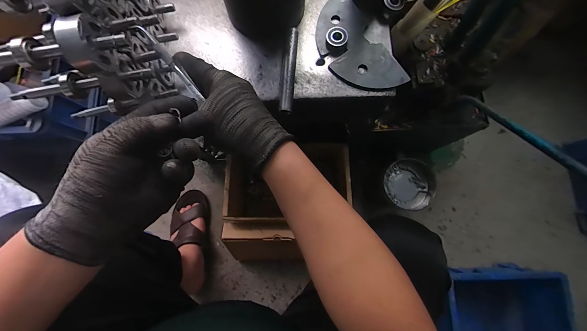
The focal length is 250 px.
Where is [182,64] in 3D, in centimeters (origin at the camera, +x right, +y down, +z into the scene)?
(-13.0, -11.8, 29.6)

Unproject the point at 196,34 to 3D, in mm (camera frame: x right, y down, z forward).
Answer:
(-164, -223, 430)

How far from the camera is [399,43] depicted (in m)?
0.488

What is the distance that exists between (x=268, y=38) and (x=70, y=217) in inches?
14.03

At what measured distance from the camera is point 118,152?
20.9 cm

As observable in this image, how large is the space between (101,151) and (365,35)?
406mm

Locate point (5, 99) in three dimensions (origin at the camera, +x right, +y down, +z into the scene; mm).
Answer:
(-639, -146, 560)

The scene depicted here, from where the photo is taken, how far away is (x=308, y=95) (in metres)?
0.409

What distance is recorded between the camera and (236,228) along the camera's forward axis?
64.1 cm

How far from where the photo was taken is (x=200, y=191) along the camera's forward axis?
0.817m

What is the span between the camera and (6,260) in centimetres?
21.7

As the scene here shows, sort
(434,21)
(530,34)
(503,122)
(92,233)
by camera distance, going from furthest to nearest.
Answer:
(530,34) > (434,21) > (503,122) > (92,233)

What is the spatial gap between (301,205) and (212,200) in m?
0.657

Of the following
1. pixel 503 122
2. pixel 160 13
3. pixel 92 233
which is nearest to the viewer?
pixel 92 233

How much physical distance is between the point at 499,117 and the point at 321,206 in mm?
324

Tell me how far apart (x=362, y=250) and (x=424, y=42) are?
0.458m

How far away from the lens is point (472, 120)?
600mm

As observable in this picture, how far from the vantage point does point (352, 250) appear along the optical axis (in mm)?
263

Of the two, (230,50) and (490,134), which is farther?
(490,134)

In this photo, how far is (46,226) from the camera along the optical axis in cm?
20.1

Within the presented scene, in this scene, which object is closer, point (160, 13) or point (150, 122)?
point (150, 122)

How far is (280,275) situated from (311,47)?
2.172 feet

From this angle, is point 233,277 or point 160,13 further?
point 233,277
